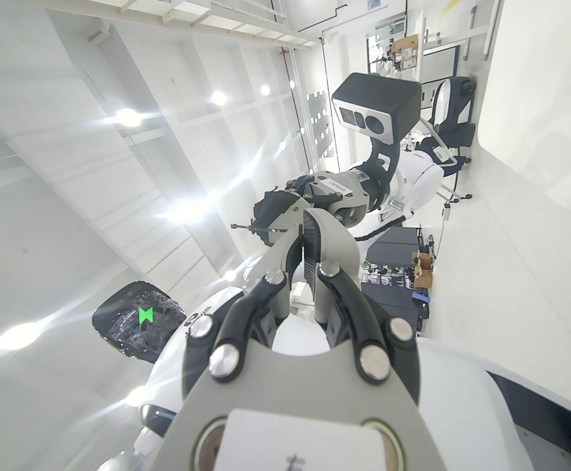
**Question:** Is the gap between the camera and point (108, 268) smaller than 2 m?
**Answer:** no

**Question:** For this image, determine the depth of point (237, 43). Answer in m. Roughly is fine.
**Answer:** 5.1 m

**Question:** closest to cam between point (73, 41) and point (296, 84)?
**Answer:** point (73, 41)

**Question:** Which is closer to where the photo was taken from, point (73, 92) or point (480, 130)?
**Answer:** point (480, 130)

**Question:** What's the 3D distance point (73, 92) to point (237, 43)? Answer in m. Roughly is fine.
**Answer:** 3.8 m

**Question:** Along the viewing direction, how far away is point (71, 332)? Answer in m. Roughly is fine.
**Answer:** 3.0 m

